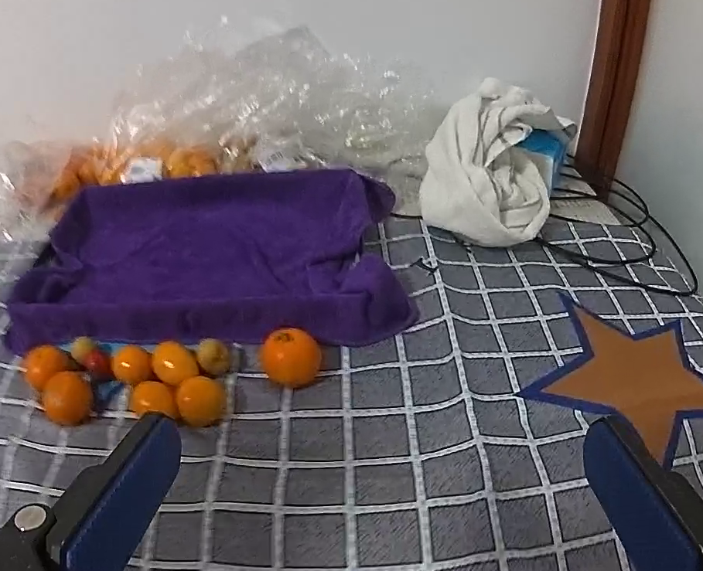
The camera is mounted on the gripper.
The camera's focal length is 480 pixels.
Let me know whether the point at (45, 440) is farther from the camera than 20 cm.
Yes.
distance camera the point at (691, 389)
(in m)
0.306 m.
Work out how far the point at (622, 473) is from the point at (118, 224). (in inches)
20.9 in.
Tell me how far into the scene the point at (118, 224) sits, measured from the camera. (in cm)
49.0 cm.
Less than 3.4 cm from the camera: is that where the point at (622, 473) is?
No.
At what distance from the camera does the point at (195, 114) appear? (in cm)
57.1 cm.
